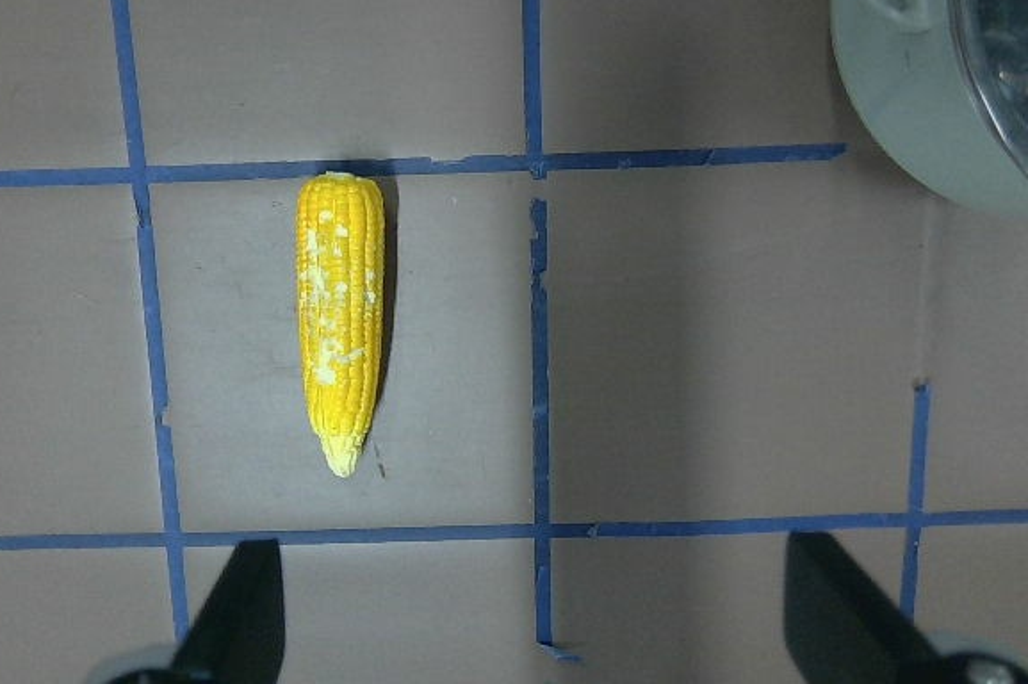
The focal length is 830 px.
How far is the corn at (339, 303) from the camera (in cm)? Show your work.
Real size ≈ 18.2 cm
Opposite edges: (339, 173), (339, 474)
Size in pixels = 474 - 173 = 301 px
Depth = focal length × real size / size in pixels = 830 × 18.2 / 301 = 50.2 cm
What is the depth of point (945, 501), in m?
0.530
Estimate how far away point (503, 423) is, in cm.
52.2
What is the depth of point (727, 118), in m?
0.486
